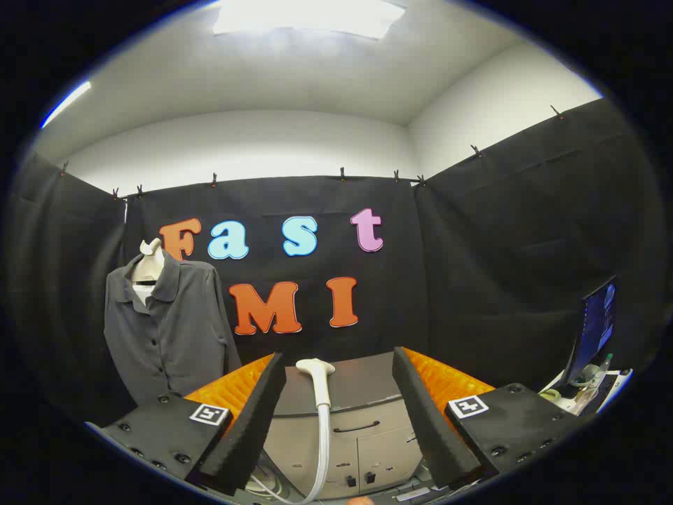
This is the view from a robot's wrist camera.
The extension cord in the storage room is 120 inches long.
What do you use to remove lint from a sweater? A lint roller
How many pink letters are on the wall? Just one
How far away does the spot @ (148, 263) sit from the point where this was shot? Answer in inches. 18.8
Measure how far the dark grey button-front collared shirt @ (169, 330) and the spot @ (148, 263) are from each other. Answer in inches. 9.0
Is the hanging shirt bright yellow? No, it's dark grey
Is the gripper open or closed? The gripper is open.
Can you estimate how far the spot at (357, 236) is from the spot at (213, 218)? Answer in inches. 34.6
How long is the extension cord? The extension cord is 120 inches long.
